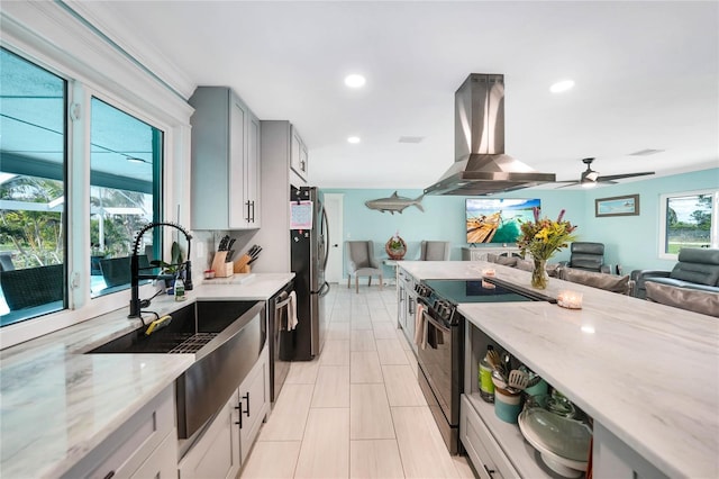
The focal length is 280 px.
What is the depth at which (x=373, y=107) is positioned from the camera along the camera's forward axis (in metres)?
2.54

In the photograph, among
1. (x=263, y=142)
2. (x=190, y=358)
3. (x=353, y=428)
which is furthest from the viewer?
(x=263, y=142)

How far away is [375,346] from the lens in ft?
10.7

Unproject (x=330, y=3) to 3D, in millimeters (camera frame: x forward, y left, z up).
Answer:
(1351, 137, 1129)

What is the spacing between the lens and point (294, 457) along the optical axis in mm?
1667

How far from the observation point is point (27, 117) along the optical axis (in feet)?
3.88

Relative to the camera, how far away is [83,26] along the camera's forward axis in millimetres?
1286

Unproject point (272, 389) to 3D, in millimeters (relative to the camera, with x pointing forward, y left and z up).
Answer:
(2090, 646, -1113)

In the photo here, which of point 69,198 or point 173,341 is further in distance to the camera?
point 173,341

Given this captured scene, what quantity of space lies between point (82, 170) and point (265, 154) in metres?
1.59

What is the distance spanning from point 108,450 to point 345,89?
7.60ft

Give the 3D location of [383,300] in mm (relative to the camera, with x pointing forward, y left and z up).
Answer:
(5379, -461, -1169)

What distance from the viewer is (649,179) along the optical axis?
19.2ft

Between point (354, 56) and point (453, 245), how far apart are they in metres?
5.99

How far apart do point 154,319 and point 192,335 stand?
0.42 m

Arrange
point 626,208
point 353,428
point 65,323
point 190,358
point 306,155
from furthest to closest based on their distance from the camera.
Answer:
point 626,208
point 306,155
point 353,428
point 65,323
point 190,358

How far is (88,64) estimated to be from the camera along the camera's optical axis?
4.37 feet

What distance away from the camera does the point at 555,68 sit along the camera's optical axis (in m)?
1.91

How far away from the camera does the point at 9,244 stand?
3.65 ft

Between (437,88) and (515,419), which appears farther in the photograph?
(437,88)

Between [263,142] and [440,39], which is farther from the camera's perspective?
[263,142]

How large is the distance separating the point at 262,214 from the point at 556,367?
2605 mm

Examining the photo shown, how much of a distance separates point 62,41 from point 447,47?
6.17 feet
